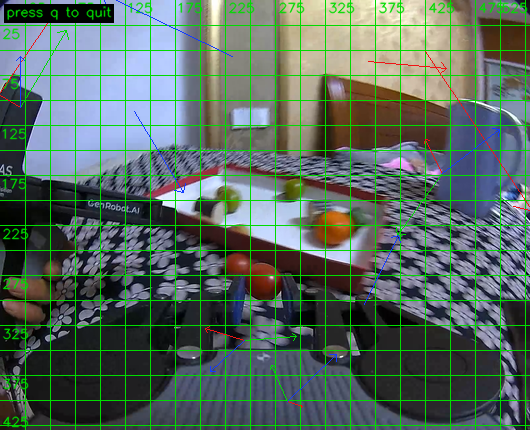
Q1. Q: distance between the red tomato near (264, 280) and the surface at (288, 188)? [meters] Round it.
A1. 0.28m

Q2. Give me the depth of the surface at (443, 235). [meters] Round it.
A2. 0.30m

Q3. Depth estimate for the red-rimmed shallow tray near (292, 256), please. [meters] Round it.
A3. 0.23m

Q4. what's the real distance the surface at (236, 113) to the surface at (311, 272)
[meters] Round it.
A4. 1.00m

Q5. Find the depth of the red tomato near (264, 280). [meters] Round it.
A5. 0.13m

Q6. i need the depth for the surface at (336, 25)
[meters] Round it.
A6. 1.06m

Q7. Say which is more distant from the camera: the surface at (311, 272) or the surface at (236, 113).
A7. the surface at (236, 113)

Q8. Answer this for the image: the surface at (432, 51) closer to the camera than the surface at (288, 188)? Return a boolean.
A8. false

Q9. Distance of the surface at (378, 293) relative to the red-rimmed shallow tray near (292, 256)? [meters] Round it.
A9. 0.09m

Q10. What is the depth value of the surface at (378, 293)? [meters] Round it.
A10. 0.21m

